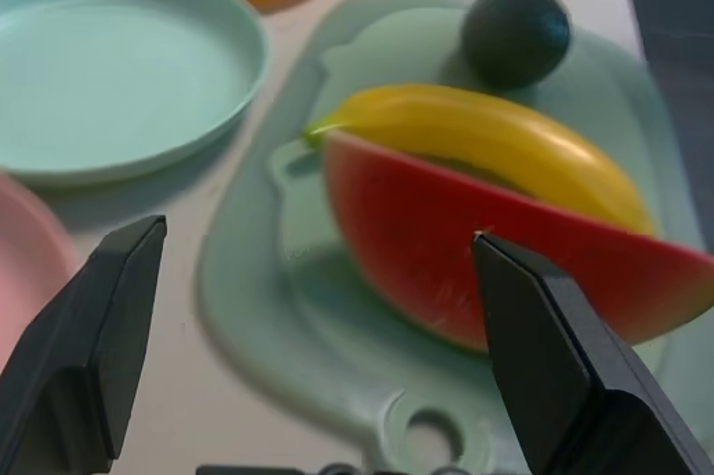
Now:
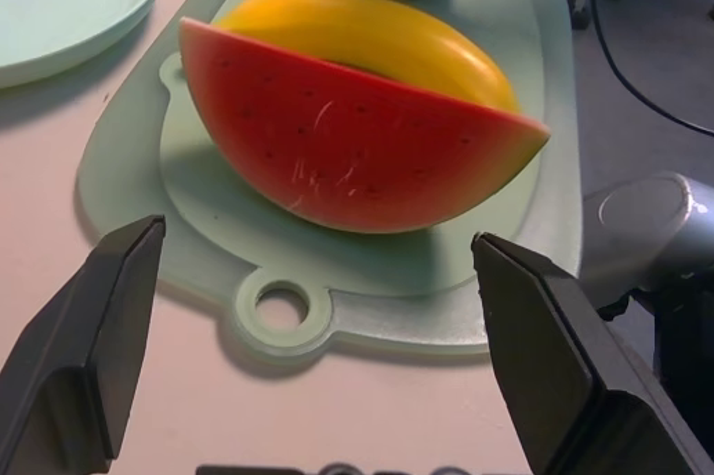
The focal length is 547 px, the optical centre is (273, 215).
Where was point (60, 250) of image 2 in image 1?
[190, 365]
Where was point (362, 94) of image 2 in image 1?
[535, 224]
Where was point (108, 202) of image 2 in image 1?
[235, 311]
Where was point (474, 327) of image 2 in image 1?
hidden
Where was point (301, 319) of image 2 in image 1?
[455, 454]
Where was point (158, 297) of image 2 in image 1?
[300, 423]
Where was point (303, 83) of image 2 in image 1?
[467, 208]
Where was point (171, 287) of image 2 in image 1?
[313, 412]
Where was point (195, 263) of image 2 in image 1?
[335, 384]
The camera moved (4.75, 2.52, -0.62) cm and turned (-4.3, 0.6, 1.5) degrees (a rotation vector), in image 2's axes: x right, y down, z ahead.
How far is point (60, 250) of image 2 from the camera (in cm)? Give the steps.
Match in image 1: (190, 365)
Lens distortion: small
Corrected for the turn = (190, 365) rotated by (4.3, -0.6, -1.5) degrees = (189, 324)
Parallax in x = 189 - 60 = 129 px
Pixels from centre = 189 - 273 = -84 px
Depth = (focal length * move right - pixels from centre * move ahead) / parallax = (547 * 4.75 - (-84) * (-0.62)) / 129 = (2598.25 - 52.08) / 129 = 2546.17 / 129 = 19.7 cm
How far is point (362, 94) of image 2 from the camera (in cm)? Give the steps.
Match in image 1: (535, 224)
Lens distortion: small
Corrected for the turn = (535, 224) rotated by (4.3, -0.6, -1.5) degrees = (528, 176)
Parallax in x = 528 - 362 = 166 px
Pixels from centre = 528 - 273 = 255 px
Depth = (focal length * move right - pixels from centre * move ahead) / parallax = (547 * 4.75 - 255 * (-0.62)) / 166 = (2598.25 - (-158.1)) / 166 = 2756.35 / 166 = 16.6 cm
